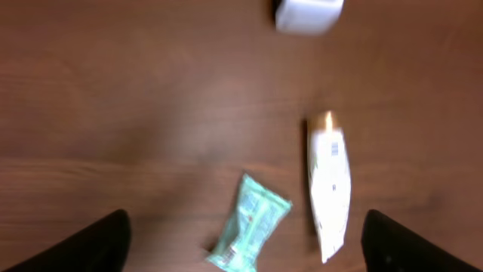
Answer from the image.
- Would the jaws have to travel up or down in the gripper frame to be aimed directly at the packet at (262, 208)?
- down
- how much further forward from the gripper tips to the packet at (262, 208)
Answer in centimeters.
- 19.7 cm
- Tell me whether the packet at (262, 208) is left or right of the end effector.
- right
